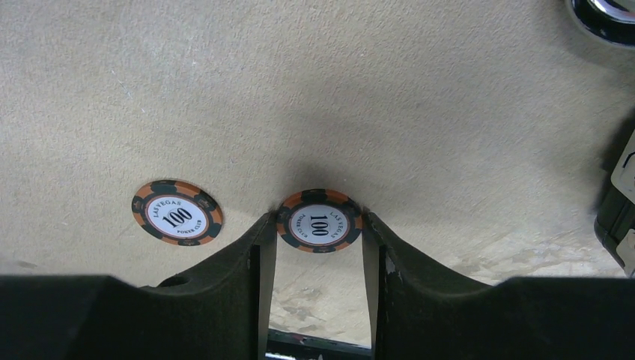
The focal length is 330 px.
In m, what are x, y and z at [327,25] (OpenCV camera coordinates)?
(0.001, -0.048, 0.098)

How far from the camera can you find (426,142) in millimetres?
124

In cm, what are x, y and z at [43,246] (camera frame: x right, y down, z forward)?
(-14.4, 3.1, 16.5)

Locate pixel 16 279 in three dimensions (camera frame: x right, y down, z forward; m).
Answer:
(-0.033, 0.010, 0.035)

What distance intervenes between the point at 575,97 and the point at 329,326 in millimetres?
183

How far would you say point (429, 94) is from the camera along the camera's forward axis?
111 mm

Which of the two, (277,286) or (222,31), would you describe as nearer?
(222,31)

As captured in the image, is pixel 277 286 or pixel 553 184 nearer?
pixel 553 184

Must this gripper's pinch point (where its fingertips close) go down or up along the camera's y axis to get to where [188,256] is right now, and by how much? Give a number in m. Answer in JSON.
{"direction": "down", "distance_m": 0.022}

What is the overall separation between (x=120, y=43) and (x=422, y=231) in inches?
5.55

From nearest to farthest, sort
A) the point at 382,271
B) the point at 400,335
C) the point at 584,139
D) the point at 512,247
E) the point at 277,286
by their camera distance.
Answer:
the point at 400,335
the point at 382,271
the point at 584,139
the point at 512,247
the point at 277,286

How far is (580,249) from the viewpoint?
164 millimetres

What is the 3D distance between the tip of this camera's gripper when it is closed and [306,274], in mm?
45

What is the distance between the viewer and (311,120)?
0.389ft

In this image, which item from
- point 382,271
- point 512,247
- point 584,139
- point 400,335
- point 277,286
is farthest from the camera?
point 277,286

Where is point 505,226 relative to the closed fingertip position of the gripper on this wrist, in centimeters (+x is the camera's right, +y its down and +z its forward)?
(8.8, 0.4, 0.4)

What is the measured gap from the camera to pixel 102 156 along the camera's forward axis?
0.423 ft

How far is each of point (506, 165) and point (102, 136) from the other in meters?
0.159

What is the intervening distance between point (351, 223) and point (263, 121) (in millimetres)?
61

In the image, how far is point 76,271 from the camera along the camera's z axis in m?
0.179

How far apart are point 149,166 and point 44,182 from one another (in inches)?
1.93

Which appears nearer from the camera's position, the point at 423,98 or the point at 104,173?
the point at 423,98

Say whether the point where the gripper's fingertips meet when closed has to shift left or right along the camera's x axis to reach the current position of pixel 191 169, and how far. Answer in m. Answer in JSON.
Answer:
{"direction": "left", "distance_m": 0.053}

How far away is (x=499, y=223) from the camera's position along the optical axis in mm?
152

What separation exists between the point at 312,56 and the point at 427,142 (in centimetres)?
5.4

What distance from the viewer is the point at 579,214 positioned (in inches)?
5.81

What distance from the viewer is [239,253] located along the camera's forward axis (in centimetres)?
9.6
